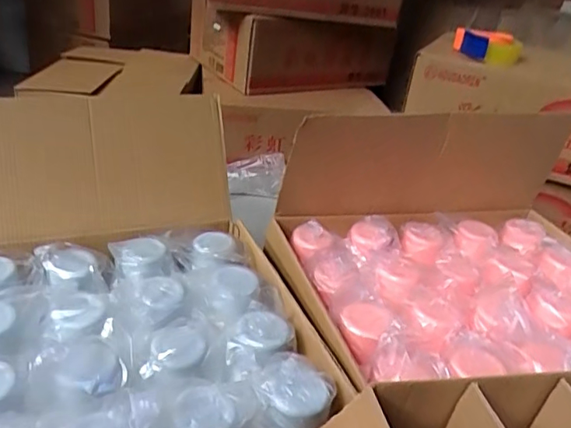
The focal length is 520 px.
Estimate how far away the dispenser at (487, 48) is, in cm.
145.9
